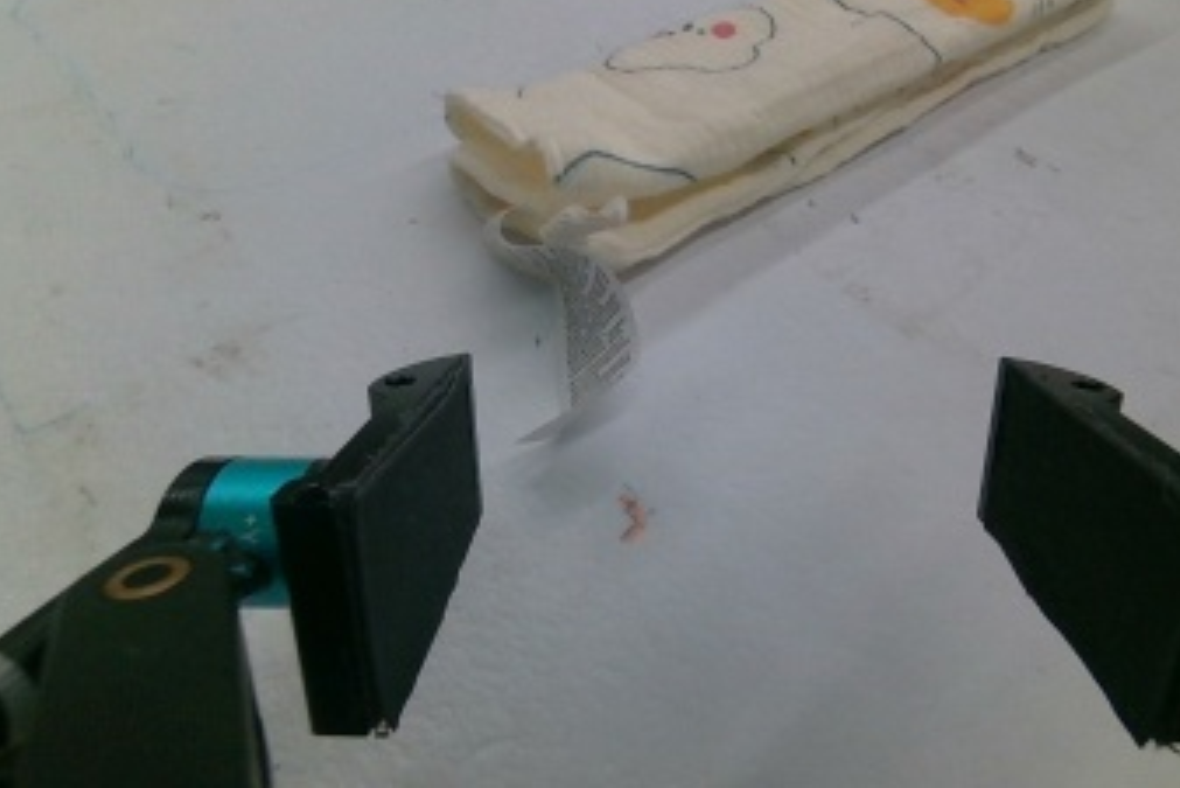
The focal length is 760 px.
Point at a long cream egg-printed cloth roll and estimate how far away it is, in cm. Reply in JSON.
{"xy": [726, 110], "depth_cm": 20.8}
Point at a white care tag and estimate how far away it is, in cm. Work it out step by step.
Location: (600, 327)
Endpoints: (554, 217), (572, 419)
Apparent span = √((572 − 554)² + (419 − 217)²) = 203 px
Physical span ≈ 4.6 cm
Depth = focal length × physical span ÷ apparent span = 760 × 4.6 ÷ 203 = 17.2 cm
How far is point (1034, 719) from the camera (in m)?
0.14
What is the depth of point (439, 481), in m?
0.09
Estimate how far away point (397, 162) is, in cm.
23.2
